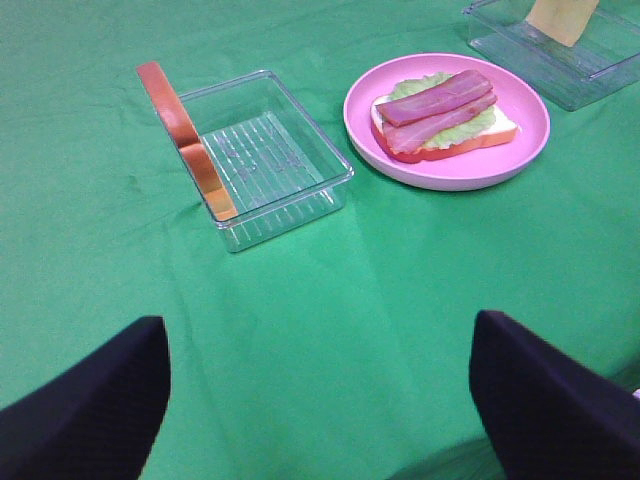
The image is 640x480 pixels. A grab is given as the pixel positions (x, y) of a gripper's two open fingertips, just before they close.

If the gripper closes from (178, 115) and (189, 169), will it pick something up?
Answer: No

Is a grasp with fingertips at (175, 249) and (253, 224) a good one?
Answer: No

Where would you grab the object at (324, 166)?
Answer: [[140, 152], [225, 129]]

